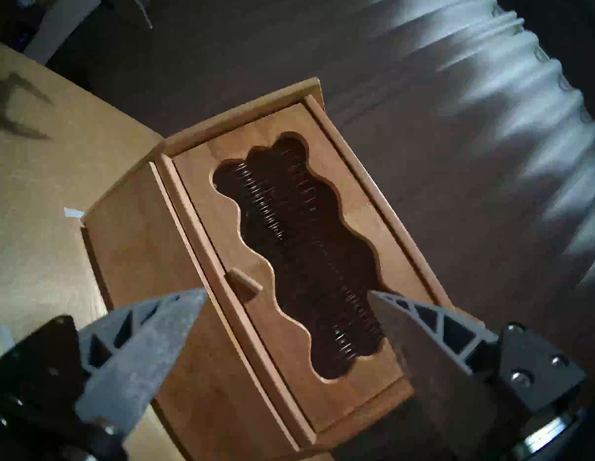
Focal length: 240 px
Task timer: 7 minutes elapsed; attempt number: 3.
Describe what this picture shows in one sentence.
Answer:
Two dark gripper fingers point toward a wooden box whose panel has a wavy-edged dark opening and a small wooden peg, beside a light tabletop.
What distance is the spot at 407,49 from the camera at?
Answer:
114.0cm.
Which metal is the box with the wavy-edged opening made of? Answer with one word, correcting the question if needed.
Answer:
Wood
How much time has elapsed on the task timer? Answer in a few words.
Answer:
7 minutes
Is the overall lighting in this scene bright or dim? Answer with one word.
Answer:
Dim
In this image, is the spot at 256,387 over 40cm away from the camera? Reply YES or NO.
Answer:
NO.
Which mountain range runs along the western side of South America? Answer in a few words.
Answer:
The Andes
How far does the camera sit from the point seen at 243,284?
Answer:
26.1cm.
